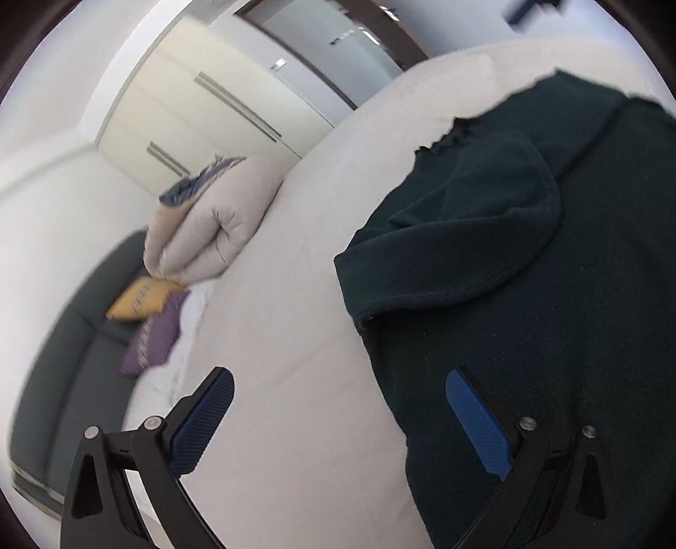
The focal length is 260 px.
What is the depth value of the point at (265, 317) in centimetres? Roughly is fine. Spell it out.
Forty-six centimetres.

Is the point at (396, 219) nearer than 10 centimetres to the camera or not? (Y/N)
N.

What depth does the camera see the point at (133, 393) at in centimetres? Roughly is fine. Spell it out.
Eighty-two centimetres.

Find the depth of the point at (492, 340). Answer in centimetres. Roughly is fine. Spell it out.
Fifteen centimetres.

Which object, the point at (421, 460) or the point at (293, 193), has more distance to the camera?
The point at (293, 193).

camera to the point at (440, 438) distance pls
Answer in centimetres. Roughly is fine. Spell it out.
Fourteen centimetres.

Quick check: how far is the point at (265, 317) from the point at (440, 438) in centimetres? Roughly is fine. Spell it out.
Thirty-eight centimetres.

dist the point at (421, 460) to the point at (396, 219) in centimetres? Roughly is fine. Spell it out.
Twenty-four centimetres.

